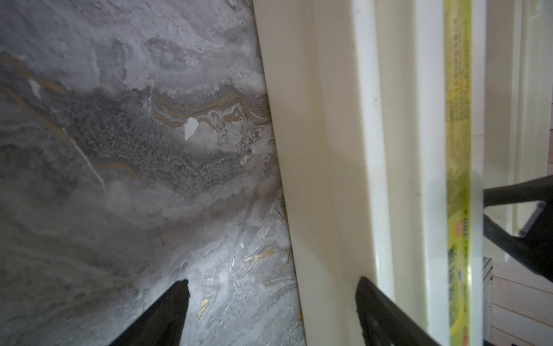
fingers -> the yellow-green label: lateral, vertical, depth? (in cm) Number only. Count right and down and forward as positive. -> 7.9, -10.4, 3.7
